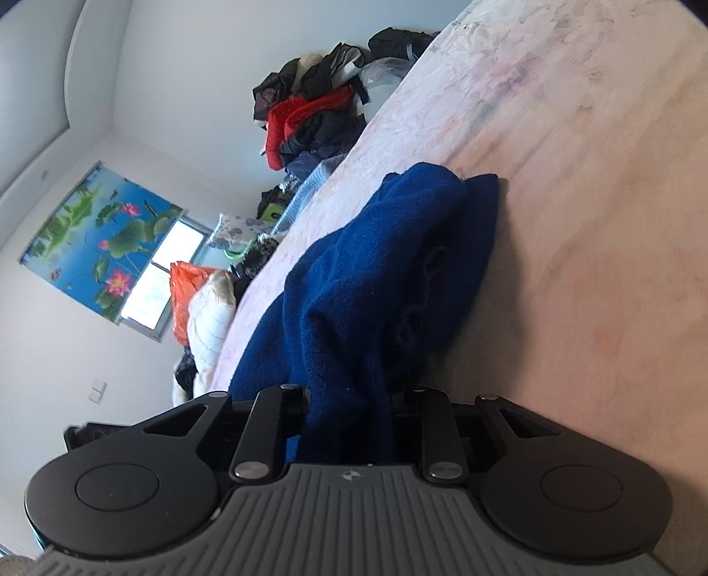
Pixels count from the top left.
Q: Is pixel (143, 58) or is pixel (509, 59) the farther one from the camera?
A: Pixel (143, 58).
Q: From the camera, how far is the garment at (389, 274)? In inches, please.
A: Roughly 4.5 in.
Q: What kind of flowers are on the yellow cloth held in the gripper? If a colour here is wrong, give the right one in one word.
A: Blue
Q: Looking at this photo, what's the depth of pixel (171, 240)? In inches, please.
A: Roughly 101.2 in.
Q: hey which is further back, pixel (216, 180) or pixel (492, 385)
A: Pixel (216, 180).
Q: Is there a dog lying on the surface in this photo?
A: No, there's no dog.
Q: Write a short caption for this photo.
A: Gripper holding a dark blue cloth
